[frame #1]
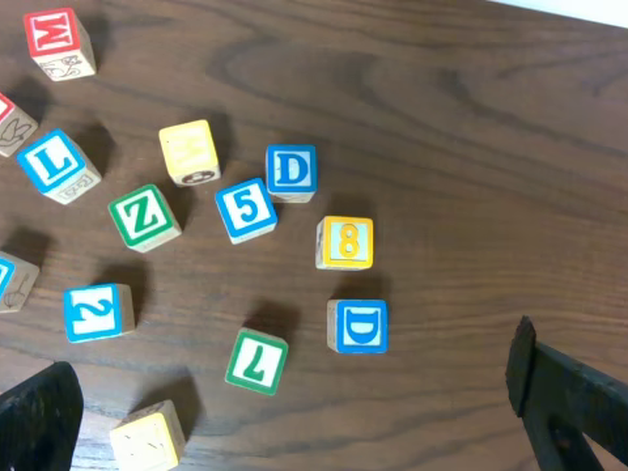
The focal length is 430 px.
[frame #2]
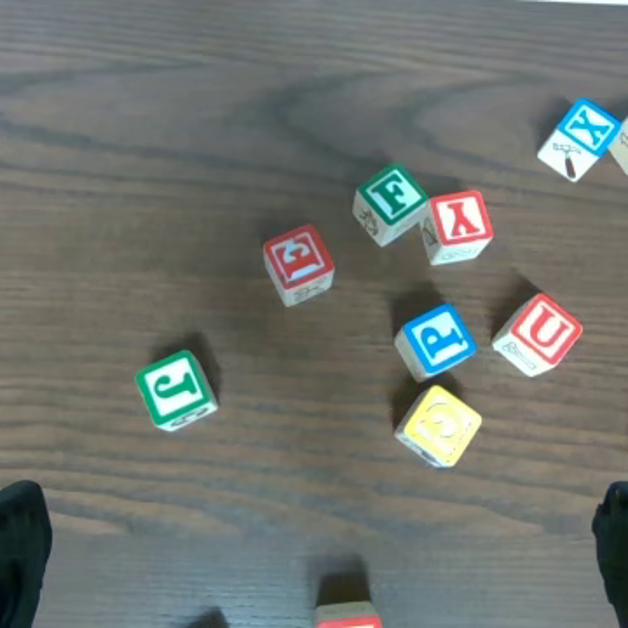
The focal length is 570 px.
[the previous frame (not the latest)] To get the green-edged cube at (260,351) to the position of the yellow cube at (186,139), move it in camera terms 0.046 m left, 0.125 m up and 0.015 m forward.
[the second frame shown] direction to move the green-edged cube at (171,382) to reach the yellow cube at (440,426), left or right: right
